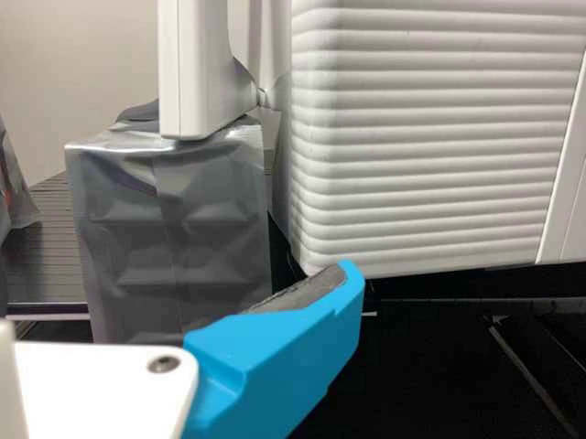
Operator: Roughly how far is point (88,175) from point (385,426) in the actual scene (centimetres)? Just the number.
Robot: 24.5
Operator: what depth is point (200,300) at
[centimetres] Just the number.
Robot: 21.4
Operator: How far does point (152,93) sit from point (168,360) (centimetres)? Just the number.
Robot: 91.0
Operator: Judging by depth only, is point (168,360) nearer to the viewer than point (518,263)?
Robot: yes
